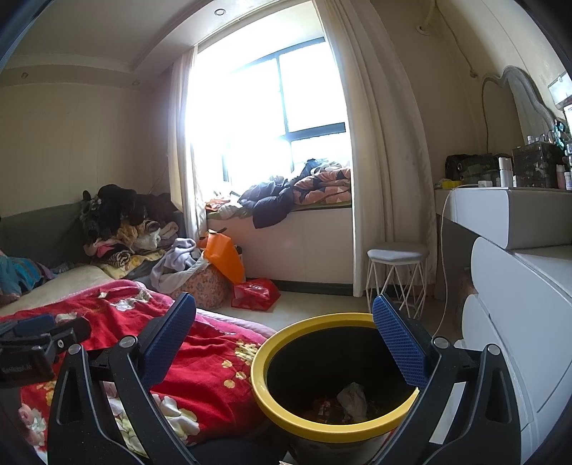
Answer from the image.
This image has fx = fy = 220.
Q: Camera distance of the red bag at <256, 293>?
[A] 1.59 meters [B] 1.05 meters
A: A
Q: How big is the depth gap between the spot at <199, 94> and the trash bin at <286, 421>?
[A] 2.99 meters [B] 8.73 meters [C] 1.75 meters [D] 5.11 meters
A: C
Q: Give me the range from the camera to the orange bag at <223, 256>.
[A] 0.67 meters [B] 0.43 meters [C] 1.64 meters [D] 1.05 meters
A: C
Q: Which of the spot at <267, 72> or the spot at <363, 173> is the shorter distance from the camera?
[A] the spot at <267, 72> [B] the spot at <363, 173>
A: B
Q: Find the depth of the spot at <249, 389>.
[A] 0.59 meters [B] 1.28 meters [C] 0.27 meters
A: C
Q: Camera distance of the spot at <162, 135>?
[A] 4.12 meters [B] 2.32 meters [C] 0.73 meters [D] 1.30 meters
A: B
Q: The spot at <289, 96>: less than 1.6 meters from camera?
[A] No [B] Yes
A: A
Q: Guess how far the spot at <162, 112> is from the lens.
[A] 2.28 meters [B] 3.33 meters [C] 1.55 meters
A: A
